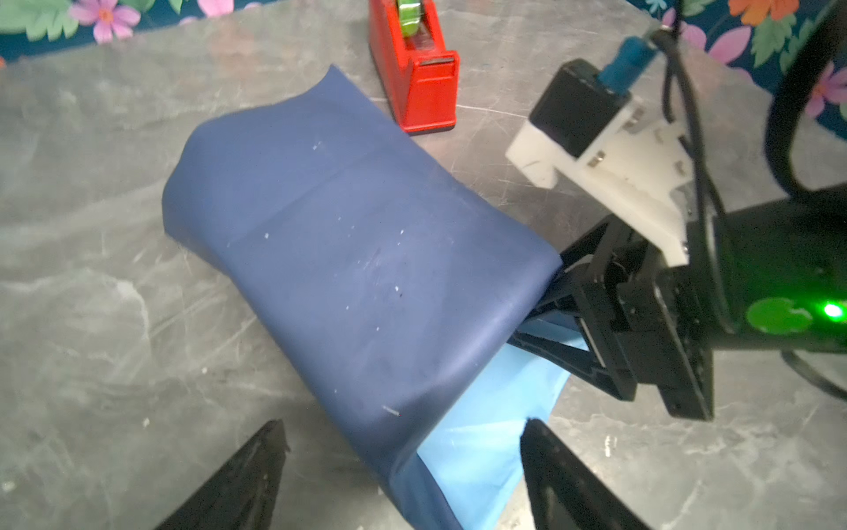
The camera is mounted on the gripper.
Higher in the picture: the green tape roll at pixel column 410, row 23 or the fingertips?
The green tape roll at pixel column 410, row 23 is higher in the picture.
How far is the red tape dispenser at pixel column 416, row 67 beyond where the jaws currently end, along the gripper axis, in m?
It's 0.239 m.
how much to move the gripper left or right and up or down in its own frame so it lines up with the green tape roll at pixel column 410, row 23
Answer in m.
You'd move 0.007 m to the right and 0.159 m up.
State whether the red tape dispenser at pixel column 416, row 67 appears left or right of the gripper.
Right, as far as I can tell.
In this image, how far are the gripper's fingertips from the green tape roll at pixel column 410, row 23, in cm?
Around 33.5 cm, I'd say.
